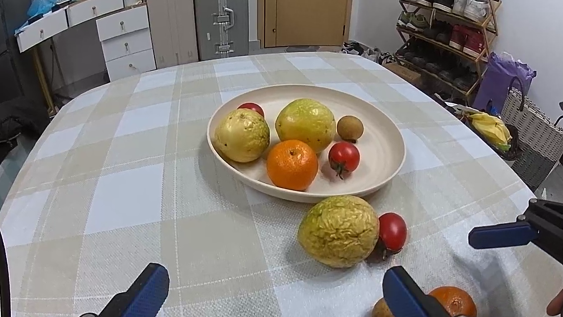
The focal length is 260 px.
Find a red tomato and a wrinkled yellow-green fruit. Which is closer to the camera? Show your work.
Red tomato: pixel (392, 231), depth ≈ 18.8 cm
Wrinkled yellow-green fruit: pixel (339, 231), depth ≈ 16.6 cm
Comparison: 16.6 < 18.8
Closer: wrinkled yellow-green fruit
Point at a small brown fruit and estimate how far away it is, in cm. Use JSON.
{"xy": [382, 316], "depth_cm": 14.7}
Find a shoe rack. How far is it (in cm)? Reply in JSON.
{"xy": [445, 17], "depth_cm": 122.3}
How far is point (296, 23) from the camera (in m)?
2.229
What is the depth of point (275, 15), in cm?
212.0
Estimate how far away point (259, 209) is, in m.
0.235
